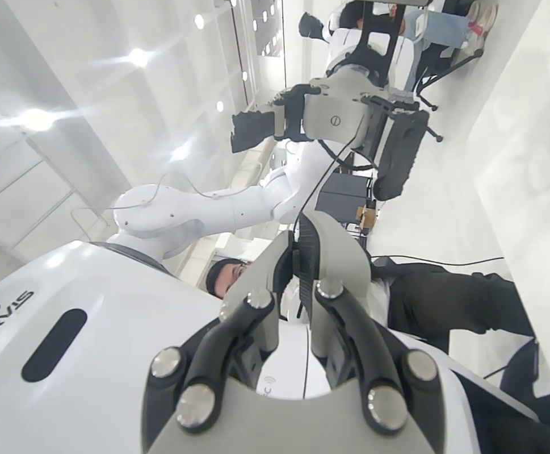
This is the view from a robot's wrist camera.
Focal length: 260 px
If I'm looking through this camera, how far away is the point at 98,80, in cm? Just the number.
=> 323.0
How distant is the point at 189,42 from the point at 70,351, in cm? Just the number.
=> 503.0
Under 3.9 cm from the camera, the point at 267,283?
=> No
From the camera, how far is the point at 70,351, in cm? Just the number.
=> 28.4
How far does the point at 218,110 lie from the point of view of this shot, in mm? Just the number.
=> 4934
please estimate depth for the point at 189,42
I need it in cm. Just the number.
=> 412.8
